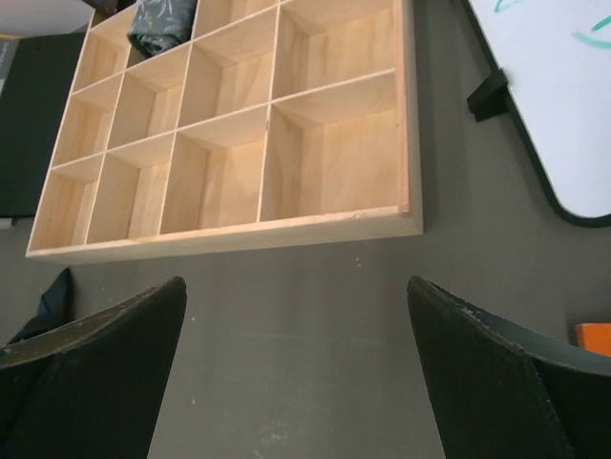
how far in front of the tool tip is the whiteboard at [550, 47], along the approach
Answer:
148 millimetres.
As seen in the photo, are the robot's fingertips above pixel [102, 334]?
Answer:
Yes.
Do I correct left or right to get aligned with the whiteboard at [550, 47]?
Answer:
Right.
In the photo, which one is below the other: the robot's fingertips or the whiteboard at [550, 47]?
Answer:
The robot's fingertips.
